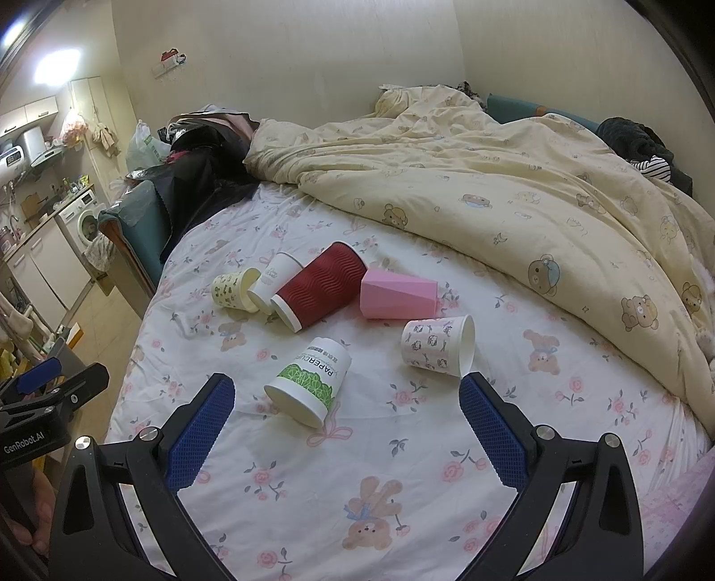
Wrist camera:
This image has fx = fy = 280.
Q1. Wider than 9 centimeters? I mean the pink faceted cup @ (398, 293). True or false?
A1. false

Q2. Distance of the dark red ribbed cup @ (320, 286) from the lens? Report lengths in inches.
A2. 14.4 inches

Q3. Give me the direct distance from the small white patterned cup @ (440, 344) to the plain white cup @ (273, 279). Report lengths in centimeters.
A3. 25.0 centimeters

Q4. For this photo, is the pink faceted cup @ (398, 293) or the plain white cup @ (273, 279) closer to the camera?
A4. the pink faceted cup

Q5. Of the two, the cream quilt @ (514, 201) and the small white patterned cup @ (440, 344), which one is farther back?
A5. the cream quilt

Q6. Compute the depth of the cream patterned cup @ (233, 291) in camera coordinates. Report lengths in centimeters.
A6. 39.2 centimeters

